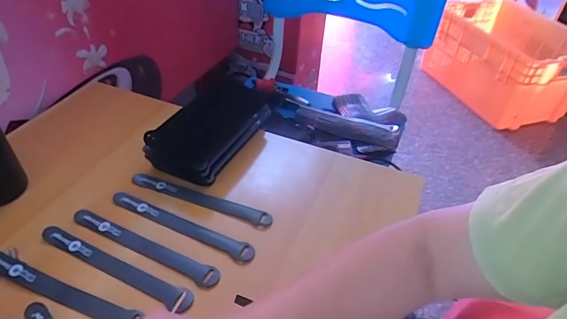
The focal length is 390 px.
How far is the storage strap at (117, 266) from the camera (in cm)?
42.3
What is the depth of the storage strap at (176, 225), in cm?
46.9
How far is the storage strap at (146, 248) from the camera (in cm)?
44.2
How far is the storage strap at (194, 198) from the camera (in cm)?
49.7
